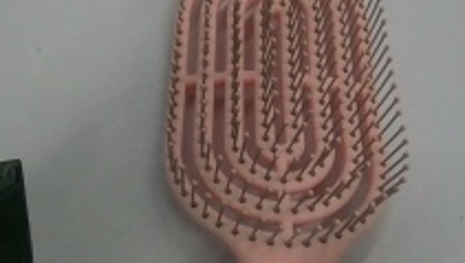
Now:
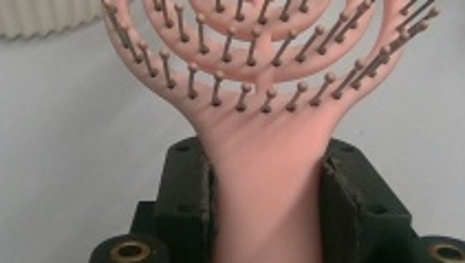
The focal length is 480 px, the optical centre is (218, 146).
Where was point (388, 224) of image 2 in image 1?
on the gripper
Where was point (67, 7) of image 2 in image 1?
out of view
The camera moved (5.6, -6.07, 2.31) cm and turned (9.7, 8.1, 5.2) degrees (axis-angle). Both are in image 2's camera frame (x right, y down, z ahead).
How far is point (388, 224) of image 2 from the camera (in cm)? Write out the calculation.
In image 1: it moves with the camera, so can't triangulate
Estimated depth ≈ 7.4 cm
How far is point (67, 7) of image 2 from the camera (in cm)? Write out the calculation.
In image 1: out of view, so can't triangulate
Estimated depth ≈ 21.9 cm
